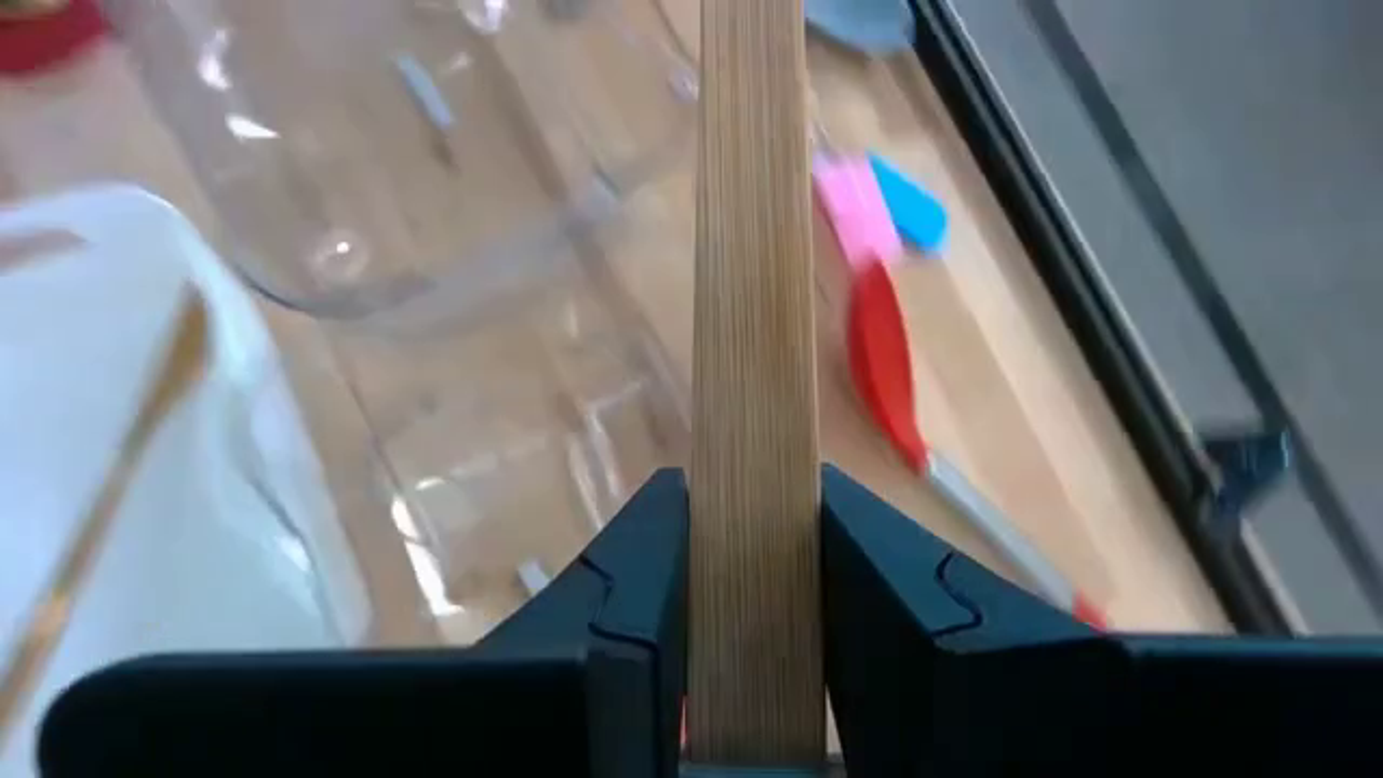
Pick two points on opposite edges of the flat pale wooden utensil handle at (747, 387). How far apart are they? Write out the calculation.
Actual size ≈ 1.6 cm
Endpoints: (694, 387), (815, 387)
Size in pixels = 815 - 694 = 121 px
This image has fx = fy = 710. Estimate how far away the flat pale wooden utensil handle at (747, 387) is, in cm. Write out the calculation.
Distance from the camera = focal length * actual size / size in pixels = 710 * 1.6 / 121 = 9.4 cm
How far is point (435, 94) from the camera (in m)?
0.353
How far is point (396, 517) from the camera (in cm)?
31.3
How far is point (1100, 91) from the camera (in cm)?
156.6
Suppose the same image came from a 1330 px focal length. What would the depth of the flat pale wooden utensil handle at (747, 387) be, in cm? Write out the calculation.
Distance from the camera = focal length * actual size / size in pixels = 1330 * 1.6 / 121 = 17.6 cm
